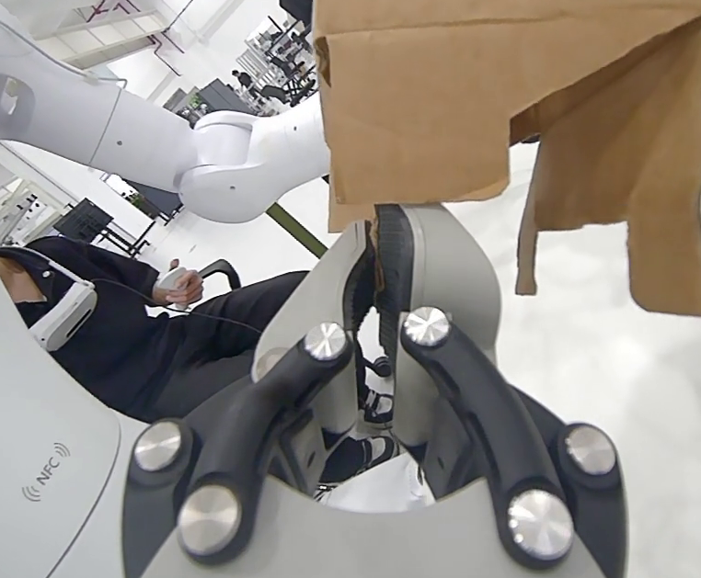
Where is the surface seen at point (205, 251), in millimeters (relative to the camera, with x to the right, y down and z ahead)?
(-1368, -345, 4118)

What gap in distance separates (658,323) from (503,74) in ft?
0.908

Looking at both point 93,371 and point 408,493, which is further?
point 93,371

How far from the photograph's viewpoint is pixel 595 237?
373 mm

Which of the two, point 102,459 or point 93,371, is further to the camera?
point 93,371

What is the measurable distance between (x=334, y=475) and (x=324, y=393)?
3.538 ft

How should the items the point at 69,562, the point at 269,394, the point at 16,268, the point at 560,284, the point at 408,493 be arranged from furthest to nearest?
the point at 16,268
the point at 408,493
the point at 560,284
the point at 69,562
the point at 269,394

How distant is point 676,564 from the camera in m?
0.223

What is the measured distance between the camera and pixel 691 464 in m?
0.239

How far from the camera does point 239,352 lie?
108.8cm

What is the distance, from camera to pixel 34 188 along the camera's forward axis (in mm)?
5250

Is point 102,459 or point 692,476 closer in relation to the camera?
point 692,476

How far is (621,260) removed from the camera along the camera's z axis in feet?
1.116

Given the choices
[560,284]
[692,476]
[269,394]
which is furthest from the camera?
[560,284]

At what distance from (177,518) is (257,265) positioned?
308.2cm

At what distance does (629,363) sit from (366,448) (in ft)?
3.102

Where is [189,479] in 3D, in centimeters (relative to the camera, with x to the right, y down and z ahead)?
(-2.5, 2.9, 7.4)

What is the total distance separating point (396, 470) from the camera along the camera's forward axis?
2.433ft

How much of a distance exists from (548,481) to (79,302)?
41.30 inches

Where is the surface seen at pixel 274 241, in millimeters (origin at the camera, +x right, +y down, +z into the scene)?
(-579, -337, 3162)

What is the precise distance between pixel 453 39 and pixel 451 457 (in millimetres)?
88

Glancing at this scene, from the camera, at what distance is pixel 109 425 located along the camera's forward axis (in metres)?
0.367

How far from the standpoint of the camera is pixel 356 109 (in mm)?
101
